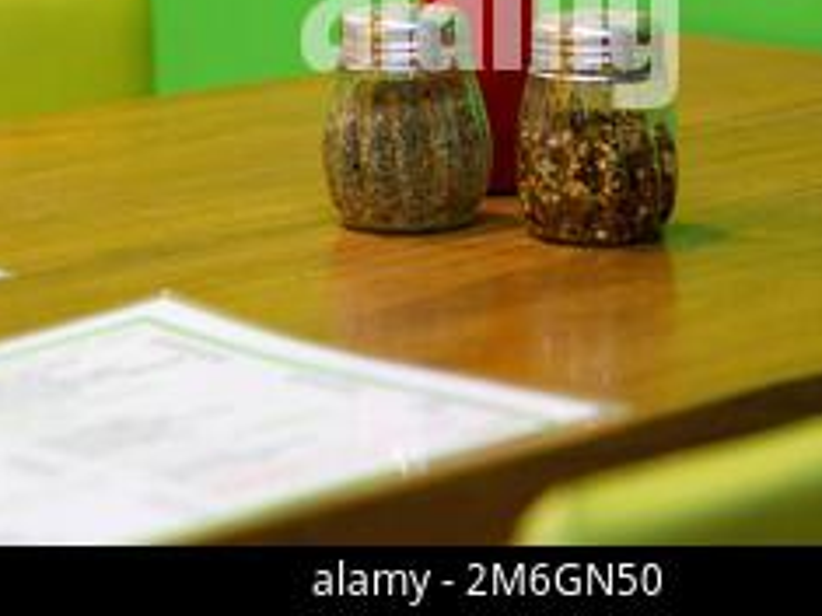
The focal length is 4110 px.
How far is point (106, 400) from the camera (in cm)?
160.1
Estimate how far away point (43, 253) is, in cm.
182.5
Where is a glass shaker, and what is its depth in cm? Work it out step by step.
Location: (596, 131)
Opposite edges: (596, 12), (599, 243)
Span in pixels = sqrt((599 - 596)**2 + (243 - 12)**2) = 231 px
Physical span ~ 10.3 cm
Depth = focal length * physical span / span in pixels = 4110 * 10.3 / 231 = 183.3 cm
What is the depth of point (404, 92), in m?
1.847
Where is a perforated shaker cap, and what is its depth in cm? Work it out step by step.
Location: (404, 36)
Opposite edges: (344, 40), (466, 36)
Span in pixels = sqrt((466 - 344)**2 + (40 - 36)**2) = 122 px
Physical span ~ 5.5 cm
Depth = focal length * physical span / span in pixels = 4110 * 5.5 / 122 = 185.3 cm
